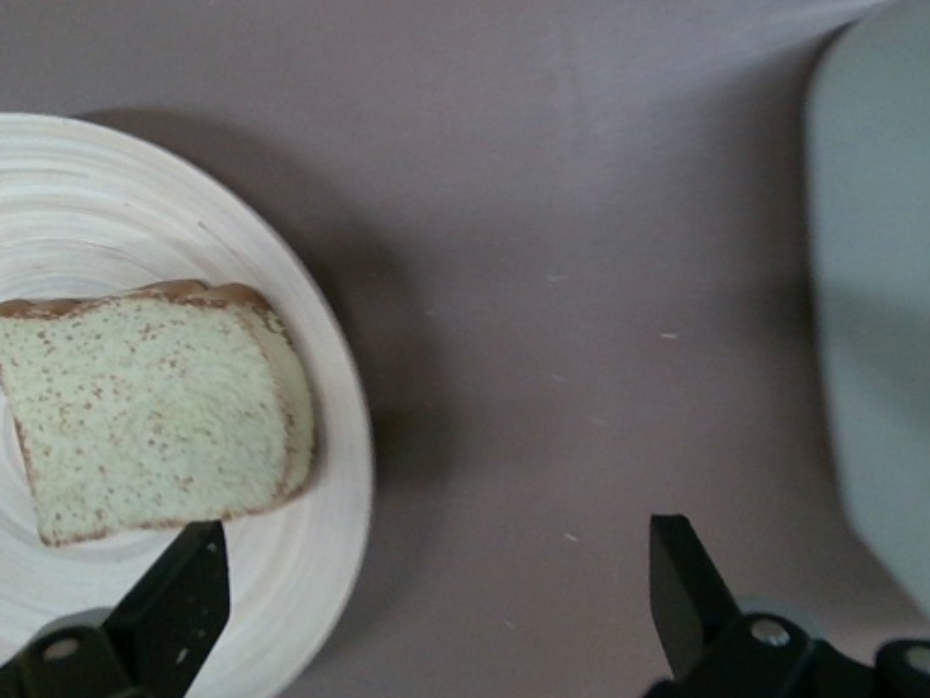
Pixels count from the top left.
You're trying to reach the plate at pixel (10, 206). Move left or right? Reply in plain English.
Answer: It's left for the plate.
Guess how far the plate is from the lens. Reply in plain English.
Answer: Around 31.3 centimetres.
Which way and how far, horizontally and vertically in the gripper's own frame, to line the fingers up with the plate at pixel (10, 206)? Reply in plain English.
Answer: Move the gripper 19.7 centimetres to the left and 7.0 centimetres up.
